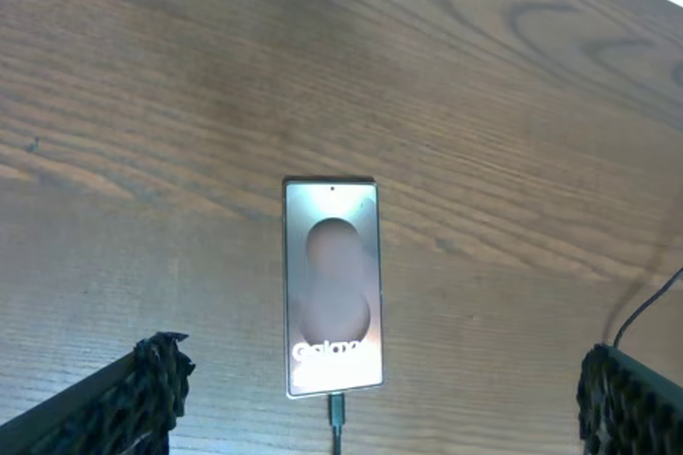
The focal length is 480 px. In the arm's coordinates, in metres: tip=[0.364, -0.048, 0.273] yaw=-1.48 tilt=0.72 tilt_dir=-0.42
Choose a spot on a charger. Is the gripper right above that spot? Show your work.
Charger: at (337, 421)
Spot straight below the gripper: (231, 303)
Error right in the picture ≈ 0.083 m
Error up in the picture ≈ -0.091 m
Picture right, in the arm's axes = (cos(yaw), sin(yaw)) = (cos(-1.48), sin(-1.48)) = (0.091, -0.996)
Picture up, in the arm's axes = (-sin(yaw), cos(yaw)) = (0.996, 0.091)
Move = error right × picture right + error up × picture up = 0.083 × (0.091, -0.996) + (-0.091) × (0.996, 0.091) = (-0.083, -0.091) m
Target = tip + move = (0.364, -0.048) + (-0.083, -0.091) = (0.281, -0.139) m
Length of the move = √((-0.083)² + (-0.091)²) = 0.123 m
Lined up (within 0.02 m)? 0.123 ≥ 0.02, so no
